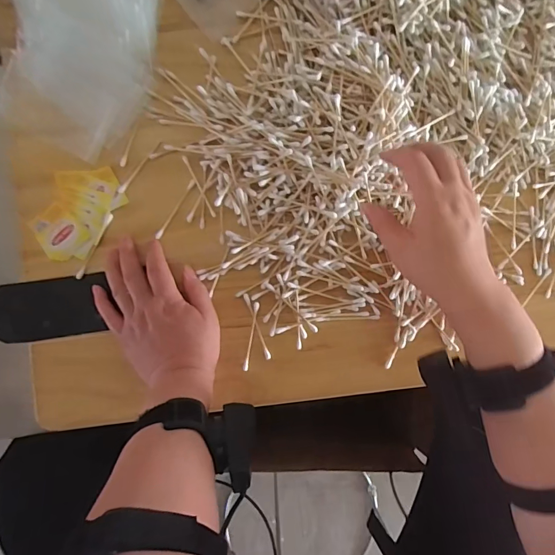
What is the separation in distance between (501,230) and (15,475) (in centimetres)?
59.6

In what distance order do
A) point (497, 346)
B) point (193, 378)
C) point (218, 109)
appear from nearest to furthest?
point (497, 346) < point (193, 378) < point (218, 109)

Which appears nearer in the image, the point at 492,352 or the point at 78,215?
the point at 492,352

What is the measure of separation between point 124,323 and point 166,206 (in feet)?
0.436

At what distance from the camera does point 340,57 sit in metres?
0.425

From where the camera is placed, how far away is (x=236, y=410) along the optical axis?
36.9cm

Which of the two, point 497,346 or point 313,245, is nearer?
point 497,346

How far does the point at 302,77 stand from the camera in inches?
16.77

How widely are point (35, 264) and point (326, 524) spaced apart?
81.5 cm

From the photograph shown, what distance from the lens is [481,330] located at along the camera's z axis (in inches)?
11.88

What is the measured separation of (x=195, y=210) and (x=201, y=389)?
0.185 metres

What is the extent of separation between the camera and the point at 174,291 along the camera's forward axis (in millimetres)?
416

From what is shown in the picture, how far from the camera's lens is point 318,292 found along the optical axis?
0.436 m

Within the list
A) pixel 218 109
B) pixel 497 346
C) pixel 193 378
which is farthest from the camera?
pixel 218 109

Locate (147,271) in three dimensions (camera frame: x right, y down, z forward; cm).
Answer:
(-12.5, -0.4, 41.8)

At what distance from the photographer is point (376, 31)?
1.433 ft

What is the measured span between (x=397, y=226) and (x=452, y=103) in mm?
197

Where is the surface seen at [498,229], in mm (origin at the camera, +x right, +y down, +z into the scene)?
(249, -54, 439)

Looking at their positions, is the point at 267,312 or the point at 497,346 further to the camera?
the point at 267,312

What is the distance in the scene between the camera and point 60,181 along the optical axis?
455 mm

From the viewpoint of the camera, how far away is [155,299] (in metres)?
0.411

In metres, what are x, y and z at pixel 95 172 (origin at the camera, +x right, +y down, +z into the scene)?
(-0.185, -0.106, 0.454)

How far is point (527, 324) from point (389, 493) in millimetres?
765
